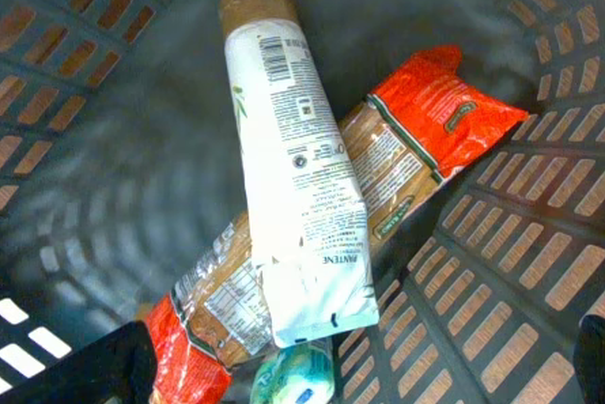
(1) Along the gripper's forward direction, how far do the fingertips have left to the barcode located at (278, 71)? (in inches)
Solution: 7.4in.
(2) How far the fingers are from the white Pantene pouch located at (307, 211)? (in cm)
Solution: 15.9cm.
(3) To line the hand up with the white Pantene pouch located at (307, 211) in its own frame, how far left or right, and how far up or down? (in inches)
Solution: Left by 1.3in / down by 2.0in.
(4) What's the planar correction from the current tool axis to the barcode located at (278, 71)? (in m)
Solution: Left by 0.052m / up by 0.020m.
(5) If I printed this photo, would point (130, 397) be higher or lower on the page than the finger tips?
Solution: Lower.
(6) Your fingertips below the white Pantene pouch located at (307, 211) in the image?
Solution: Yes.
